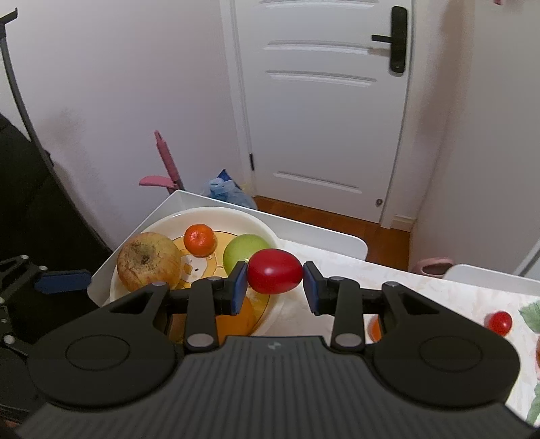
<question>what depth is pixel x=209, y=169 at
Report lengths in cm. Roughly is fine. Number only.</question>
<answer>117</answer>
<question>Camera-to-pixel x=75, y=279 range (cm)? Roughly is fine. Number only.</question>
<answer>16</answer>
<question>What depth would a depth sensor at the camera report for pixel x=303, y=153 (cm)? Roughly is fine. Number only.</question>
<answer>124</answer>
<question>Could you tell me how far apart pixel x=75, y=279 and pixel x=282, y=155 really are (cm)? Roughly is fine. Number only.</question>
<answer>122</answer>
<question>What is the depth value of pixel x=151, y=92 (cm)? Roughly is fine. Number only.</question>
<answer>73</answer>
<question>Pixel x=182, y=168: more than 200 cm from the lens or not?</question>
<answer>no</answer>
